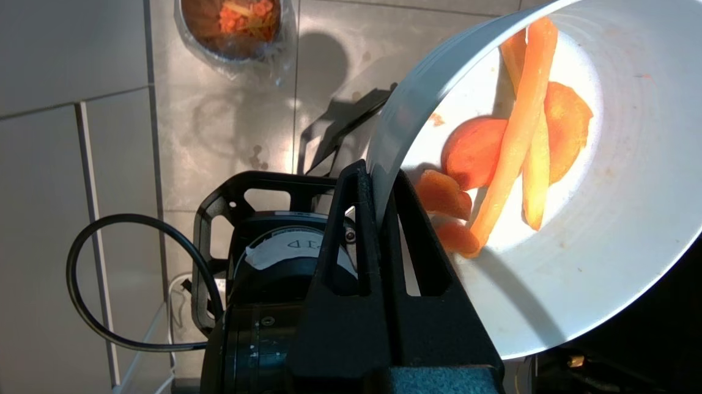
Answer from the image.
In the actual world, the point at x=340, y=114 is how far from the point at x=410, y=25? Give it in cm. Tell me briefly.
About 29.5cm, straight-line.

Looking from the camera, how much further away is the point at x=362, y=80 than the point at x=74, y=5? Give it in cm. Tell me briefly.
The point at x=362, y=80 is 51.9cm farther back.

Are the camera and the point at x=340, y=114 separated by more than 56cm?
yes

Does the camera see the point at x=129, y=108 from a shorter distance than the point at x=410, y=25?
yes

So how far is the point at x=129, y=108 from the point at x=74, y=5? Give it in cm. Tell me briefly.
Estimated: 27.1cm.

